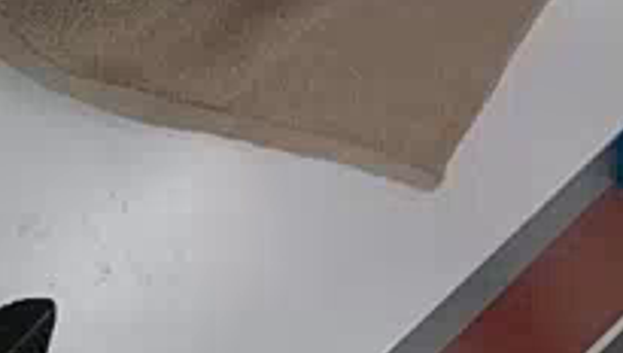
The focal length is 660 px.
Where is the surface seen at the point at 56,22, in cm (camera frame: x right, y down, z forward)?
(-10.4, -6.2, 26.4)

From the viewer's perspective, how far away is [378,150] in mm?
415

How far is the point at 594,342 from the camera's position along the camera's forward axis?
2.790 meters

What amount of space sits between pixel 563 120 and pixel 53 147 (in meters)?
0.363

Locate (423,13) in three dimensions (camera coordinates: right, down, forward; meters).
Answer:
(0.064, -0.094, 0.374)

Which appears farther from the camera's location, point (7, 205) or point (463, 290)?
point (463, 290)

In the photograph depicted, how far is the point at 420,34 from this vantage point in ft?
1.249

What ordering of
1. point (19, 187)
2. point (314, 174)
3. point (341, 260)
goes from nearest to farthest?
point (19, 187), point (314, 174), point (341, 260)

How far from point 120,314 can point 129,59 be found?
164mm

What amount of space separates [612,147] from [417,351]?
2.972 ft

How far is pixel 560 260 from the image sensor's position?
2.318m

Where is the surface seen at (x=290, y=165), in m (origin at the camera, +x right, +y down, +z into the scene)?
(-0.013, -0.007, 0.393)

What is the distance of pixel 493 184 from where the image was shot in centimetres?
49.6

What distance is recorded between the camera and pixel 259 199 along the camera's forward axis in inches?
15.53

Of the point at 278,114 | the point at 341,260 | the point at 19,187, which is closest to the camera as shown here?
the point at 19,187

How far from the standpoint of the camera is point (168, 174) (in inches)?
13.98

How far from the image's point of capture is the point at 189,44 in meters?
0.311

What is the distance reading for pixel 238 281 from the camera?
0.421 m

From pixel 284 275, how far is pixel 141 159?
0.139m

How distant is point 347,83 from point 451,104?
0.086m

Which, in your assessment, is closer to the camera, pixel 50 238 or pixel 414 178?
pixel 50 238

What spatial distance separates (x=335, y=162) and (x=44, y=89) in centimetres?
17.6

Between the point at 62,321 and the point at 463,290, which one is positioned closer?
the point at 62,321
